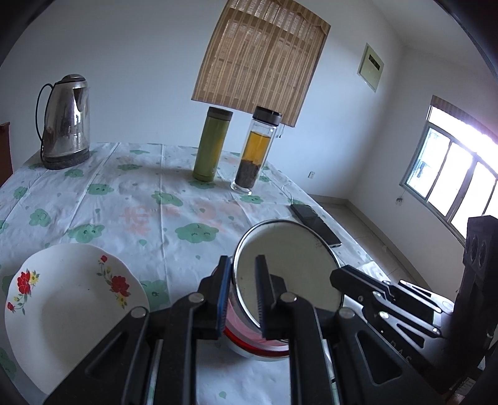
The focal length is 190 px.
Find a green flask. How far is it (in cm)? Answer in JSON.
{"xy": [211, 143], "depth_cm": 42.6}
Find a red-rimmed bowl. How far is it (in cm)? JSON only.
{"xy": [249, 337], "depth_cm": 12.4}
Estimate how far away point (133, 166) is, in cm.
42.2
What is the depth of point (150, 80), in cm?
116.3
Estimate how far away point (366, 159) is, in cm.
269.6
